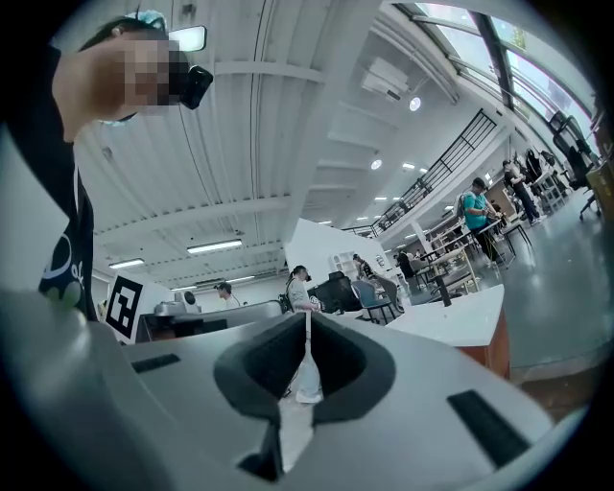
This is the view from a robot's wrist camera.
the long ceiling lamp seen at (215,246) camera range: 2.66m.
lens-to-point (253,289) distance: 4.94m.
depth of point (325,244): 4.55m.
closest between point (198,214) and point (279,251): Point (198,214).
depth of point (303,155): 1.72m.
